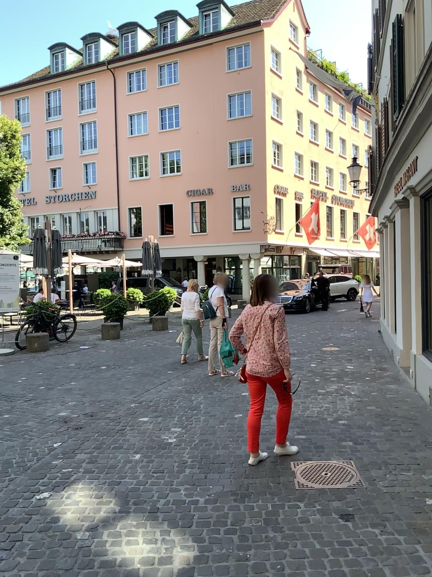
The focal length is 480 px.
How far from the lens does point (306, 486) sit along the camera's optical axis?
3.52 meters

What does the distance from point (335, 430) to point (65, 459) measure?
254 cm

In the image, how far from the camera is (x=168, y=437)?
4762mm

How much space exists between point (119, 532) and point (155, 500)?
0.45m

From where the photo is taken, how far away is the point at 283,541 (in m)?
2.81

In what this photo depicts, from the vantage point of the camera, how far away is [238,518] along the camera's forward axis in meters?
3.11

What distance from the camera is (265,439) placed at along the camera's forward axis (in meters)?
4.53

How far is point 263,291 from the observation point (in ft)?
13.6

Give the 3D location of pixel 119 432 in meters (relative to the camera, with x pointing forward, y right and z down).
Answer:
(4.95, -1.01, 1.50)

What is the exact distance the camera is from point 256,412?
415 centimetres

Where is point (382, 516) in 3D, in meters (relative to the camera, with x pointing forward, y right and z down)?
(3.06, 1.05, 1.46)

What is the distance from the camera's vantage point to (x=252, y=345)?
4074 mm

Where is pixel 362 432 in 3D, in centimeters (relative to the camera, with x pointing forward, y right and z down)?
(462, 140, 140)

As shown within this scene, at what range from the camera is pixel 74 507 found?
3.37 m
